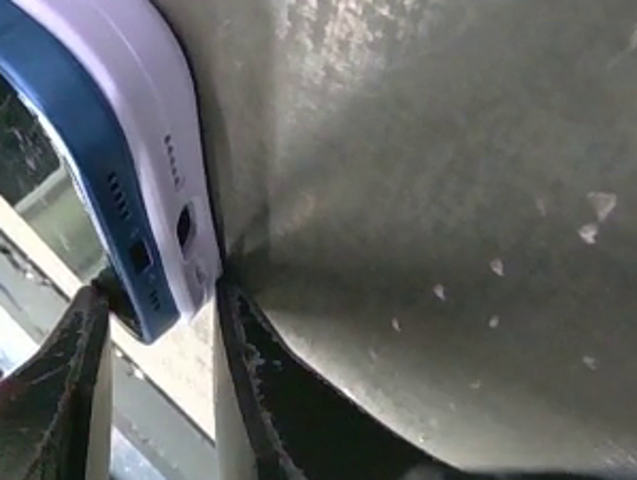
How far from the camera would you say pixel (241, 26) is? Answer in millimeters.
about 87 mm
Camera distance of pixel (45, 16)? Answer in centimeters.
about 9.1 cm
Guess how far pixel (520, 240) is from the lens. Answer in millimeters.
about 80 mm
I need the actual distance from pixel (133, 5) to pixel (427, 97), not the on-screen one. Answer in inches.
about 1.5 in
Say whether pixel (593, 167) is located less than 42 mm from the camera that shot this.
nope
